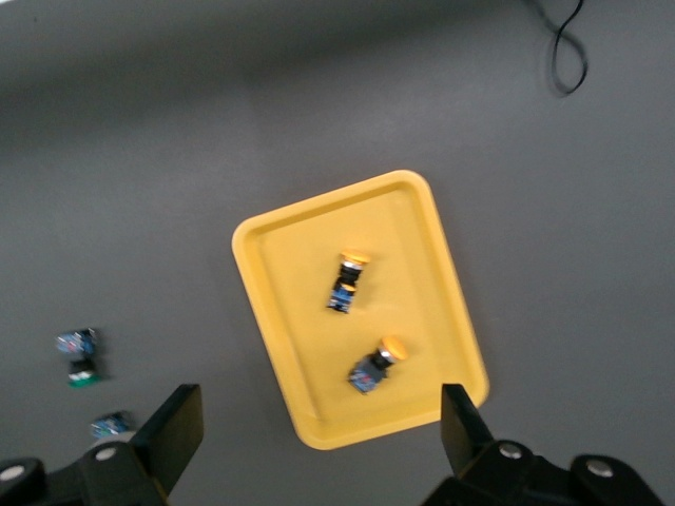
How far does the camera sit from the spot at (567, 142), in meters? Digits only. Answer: 0.52
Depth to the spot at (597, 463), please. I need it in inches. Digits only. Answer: 4
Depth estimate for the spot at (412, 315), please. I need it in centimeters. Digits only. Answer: 56
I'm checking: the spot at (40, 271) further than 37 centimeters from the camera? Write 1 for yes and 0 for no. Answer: 1
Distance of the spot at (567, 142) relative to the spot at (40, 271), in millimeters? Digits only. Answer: 747
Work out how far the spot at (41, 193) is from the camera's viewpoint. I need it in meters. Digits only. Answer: 0.57
